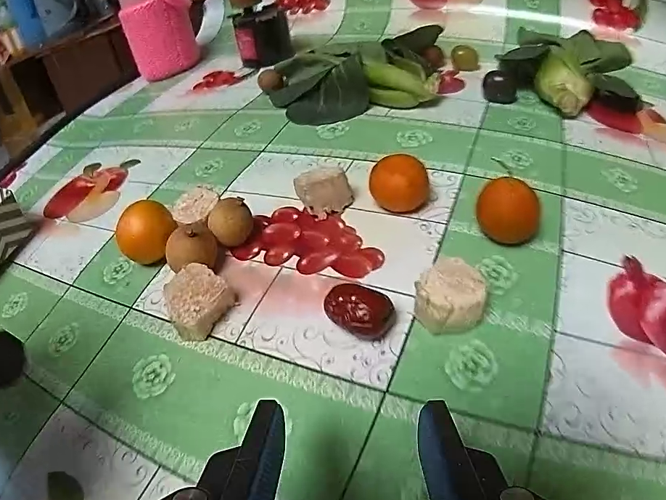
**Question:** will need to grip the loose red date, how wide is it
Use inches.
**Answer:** 0.8

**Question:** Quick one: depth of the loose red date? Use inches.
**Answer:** 6.7

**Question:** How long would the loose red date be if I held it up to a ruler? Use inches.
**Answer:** 1.1

